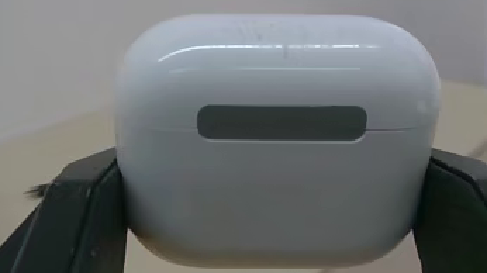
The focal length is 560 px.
In reality, the small glossy white hinged case is 4.8 cm wide.
